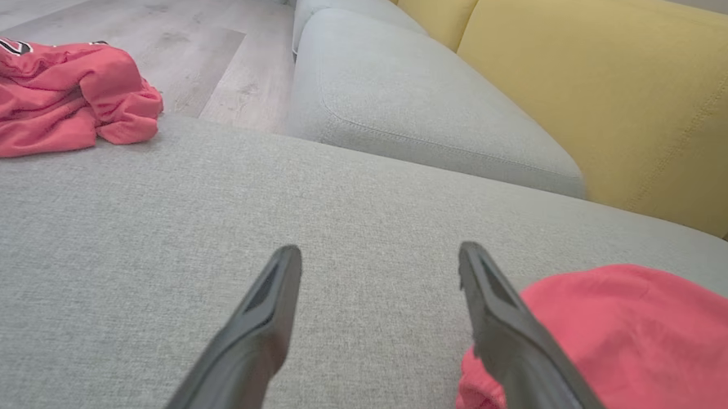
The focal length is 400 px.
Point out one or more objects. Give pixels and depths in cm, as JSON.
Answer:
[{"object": "garment", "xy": [655, 366], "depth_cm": 20.8}]

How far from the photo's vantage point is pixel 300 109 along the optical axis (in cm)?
75.6

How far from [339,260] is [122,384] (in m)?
0.139

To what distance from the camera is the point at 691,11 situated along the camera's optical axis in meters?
0.748

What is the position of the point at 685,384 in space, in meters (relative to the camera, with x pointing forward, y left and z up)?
(0.216, -0.188, -0.105)

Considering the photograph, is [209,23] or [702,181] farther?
[209,23]

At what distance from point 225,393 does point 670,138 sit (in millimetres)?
853

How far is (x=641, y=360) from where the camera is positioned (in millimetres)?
202

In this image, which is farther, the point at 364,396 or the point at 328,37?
the point at 328,37

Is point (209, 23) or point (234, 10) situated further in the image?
point (234, 10)

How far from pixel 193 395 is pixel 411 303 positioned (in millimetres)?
201

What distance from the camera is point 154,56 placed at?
1.564 meters

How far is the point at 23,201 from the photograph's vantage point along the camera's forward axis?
247mm

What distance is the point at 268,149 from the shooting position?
39.6 centimetres

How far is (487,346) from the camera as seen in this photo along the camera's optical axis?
0.264ft

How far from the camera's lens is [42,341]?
178mm

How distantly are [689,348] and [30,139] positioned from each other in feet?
1.532

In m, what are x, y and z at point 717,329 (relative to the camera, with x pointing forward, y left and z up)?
(0.253, -0.241, -0.085)
